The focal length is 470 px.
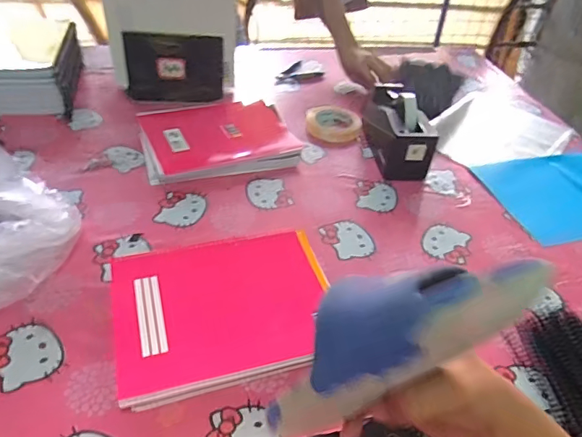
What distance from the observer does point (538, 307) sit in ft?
2.030

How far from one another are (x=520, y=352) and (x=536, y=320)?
0.050 meters

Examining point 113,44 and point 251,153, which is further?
point 113,44

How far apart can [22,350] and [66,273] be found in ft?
0.380

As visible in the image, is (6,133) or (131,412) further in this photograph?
(6,133)

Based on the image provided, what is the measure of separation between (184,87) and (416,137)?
51.0 cm

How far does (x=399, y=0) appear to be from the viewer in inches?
72.61

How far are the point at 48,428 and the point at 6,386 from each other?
70mm

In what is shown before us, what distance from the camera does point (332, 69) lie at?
1.143 metres

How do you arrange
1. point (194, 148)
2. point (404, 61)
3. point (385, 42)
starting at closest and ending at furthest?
point (194, 148)
point (404, 61)
point (385, 42)

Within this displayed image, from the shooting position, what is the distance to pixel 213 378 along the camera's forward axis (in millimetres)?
511

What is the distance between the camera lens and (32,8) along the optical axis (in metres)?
1.580

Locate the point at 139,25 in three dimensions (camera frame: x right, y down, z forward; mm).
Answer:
(-296, -378, 923)

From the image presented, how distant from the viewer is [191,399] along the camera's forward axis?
498 mm

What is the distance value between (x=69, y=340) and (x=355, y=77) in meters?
0.840

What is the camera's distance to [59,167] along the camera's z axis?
77.9 centimetres

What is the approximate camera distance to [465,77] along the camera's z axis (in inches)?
49.09

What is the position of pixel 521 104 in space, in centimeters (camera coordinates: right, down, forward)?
(55.0, -27.1, 112.1)

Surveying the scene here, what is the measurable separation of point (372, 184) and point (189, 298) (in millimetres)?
397

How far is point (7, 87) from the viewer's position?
0.868 metres

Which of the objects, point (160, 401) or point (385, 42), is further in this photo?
point (385, 42)

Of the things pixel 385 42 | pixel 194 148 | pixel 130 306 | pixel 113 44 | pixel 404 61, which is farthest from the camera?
pixel 385 42

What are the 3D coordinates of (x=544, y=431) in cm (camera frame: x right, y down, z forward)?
(15.0, 12.6, 27.7)
